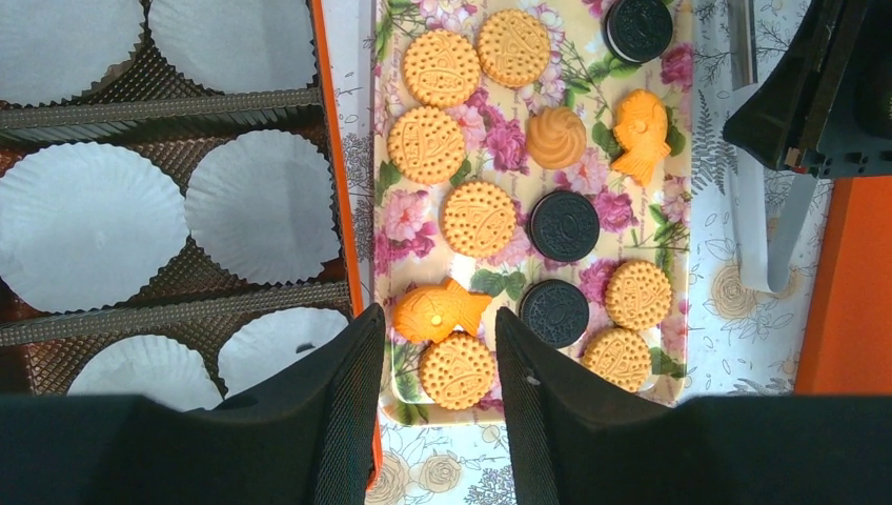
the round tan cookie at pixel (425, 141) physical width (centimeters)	5
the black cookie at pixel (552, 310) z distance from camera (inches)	12
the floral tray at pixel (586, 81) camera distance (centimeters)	31
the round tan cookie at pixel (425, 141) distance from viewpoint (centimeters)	28
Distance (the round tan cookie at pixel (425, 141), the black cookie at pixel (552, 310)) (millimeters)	134
